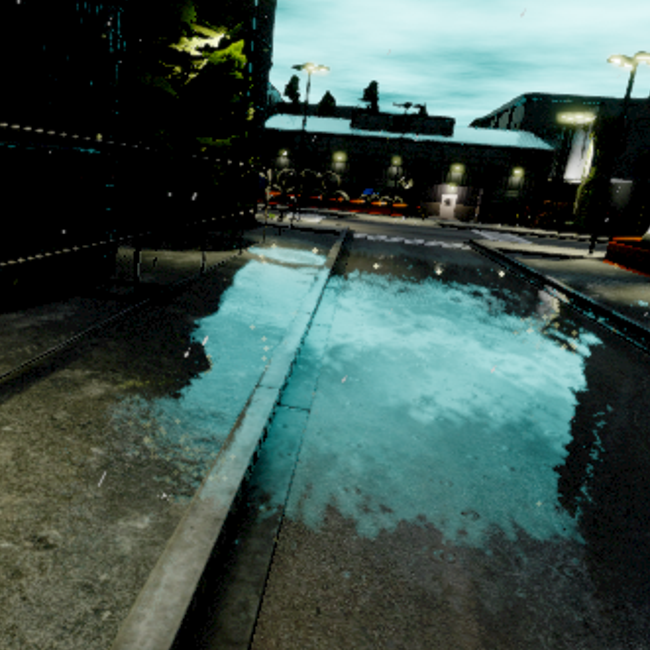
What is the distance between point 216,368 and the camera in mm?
10035

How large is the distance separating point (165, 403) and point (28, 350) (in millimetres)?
2512

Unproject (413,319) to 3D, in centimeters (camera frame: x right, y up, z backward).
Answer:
(193, 11, -1511)

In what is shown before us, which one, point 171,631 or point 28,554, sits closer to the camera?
point 171,631

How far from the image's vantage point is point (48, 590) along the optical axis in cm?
429

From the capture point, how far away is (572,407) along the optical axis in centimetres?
995

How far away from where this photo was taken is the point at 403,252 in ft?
101

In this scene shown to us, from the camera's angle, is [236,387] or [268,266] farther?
[268,266]

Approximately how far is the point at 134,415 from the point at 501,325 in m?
10.6

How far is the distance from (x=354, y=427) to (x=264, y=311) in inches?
283

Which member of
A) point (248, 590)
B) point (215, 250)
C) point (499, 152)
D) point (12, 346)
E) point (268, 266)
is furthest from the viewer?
point (499, 152)

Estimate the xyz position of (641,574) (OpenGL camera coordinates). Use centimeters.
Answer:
(255, -208, -561)

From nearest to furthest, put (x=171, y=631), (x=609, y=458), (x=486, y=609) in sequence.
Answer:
(x=171, y=631)
(x=486, y=609)
(x=609, y=458)

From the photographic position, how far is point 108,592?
441 centimetres

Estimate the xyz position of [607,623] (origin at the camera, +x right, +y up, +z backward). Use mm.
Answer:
(1997, -2170, -4856)

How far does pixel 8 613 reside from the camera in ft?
13.0

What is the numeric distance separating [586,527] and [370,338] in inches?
266

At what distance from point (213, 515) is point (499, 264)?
26.4m

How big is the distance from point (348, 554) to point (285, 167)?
221 ft

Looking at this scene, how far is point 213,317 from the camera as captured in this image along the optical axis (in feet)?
41.9

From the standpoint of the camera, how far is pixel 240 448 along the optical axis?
611cm

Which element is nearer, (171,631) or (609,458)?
(171,631)

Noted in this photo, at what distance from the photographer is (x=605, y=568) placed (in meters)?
5.61
